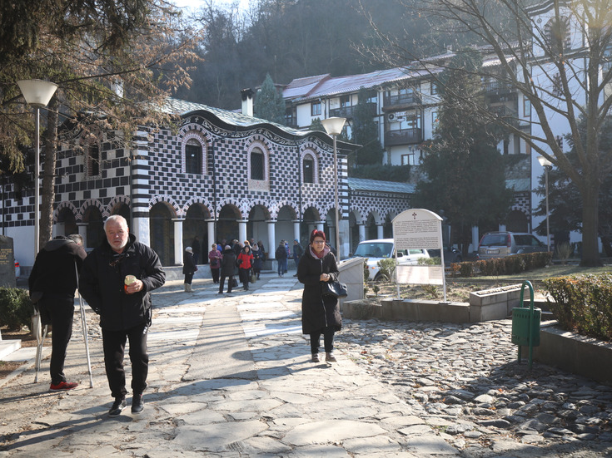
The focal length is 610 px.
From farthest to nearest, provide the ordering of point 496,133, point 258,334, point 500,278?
point 496,133, point 500,278, point 258,334

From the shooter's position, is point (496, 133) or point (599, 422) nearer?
point (599, 422)

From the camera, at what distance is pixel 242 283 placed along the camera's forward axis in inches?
761

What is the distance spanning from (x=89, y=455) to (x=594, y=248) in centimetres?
1930

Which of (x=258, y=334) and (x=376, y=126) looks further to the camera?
(x=376, y=126)

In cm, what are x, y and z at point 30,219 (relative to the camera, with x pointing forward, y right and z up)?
(2673, -1233, 41)

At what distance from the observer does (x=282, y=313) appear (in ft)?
40.6

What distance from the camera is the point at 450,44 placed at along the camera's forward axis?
31605 mm

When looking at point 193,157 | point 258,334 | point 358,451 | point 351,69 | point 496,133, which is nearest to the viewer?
point 358,451

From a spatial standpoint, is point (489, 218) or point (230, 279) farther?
point (489, 218)

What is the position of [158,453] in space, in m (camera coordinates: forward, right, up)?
(4.17, -1.02, -1.55)

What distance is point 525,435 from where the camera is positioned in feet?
15.3

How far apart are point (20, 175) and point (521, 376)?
18242 millimetres

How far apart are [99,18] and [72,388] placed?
167 inches

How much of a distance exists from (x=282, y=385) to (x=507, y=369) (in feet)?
8.28

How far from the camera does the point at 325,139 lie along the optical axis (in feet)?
104

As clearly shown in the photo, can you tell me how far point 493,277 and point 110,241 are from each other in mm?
14410

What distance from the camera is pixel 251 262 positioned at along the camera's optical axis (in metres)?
19.4

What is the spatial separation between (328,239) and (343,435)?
1137 inches

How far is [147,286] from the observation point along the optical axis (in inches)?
204

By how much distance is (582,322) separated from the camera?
643cm

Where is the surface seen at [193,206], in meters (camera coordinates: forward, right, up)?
(28.26, -5.25, 1.05)

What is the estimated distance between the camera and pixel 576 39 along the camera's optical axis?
36890 mm
